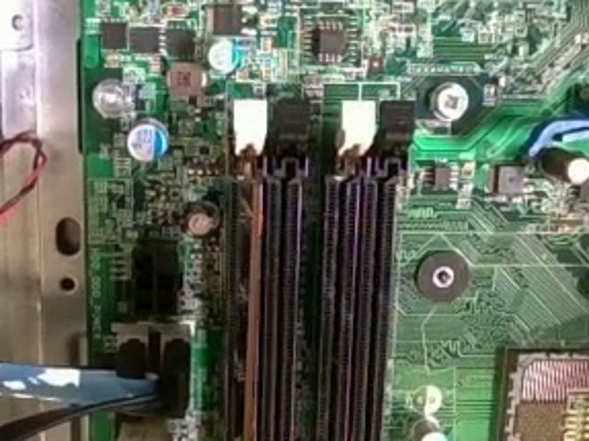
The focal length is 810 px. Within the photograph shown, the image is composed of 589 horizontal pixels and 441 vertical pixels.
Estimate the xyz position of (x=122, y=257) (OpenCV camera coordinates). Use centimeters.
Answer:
(-3.8, 0.8, 17.6)

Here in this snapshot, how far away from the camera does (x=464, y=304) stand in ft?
0.622

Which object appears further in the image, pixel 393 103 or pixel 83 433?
pixel 83 433

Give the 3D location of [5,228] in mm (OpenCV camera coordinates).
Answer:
(-67, 2, 180)

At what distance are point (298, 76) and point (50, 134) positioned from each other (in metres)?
0.057

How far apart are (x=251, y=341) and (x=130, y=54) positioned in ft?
0.216

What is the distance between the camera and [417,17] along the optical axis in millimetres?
176

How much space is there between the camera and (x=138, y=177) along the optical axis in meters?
0.174

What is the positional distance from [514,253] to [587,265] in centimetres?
1.7

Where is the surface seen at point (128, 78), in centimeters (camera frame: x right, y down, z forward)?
(-3.5, -3.0, 16.9)

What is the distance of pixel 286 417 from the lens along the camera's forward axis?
18.2 centimetres

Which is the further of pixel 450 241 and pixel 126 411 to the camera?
pixel 450 241

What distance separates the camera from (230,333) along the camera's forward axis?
0.175m

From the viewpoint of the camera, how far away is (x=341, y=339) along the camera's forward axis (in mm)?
180

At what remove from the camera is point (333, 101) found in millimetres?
176

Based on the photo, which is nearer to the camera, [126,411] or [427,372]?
[126,411]

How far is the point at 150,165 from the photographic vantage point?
173 mm

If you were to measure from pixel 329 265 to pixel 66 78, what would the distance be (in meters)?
0.071

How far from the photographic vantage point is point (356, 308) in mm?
181

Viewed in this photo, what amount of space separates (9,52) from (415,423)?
0.126 meters

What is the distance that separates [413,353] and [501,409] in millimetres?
25
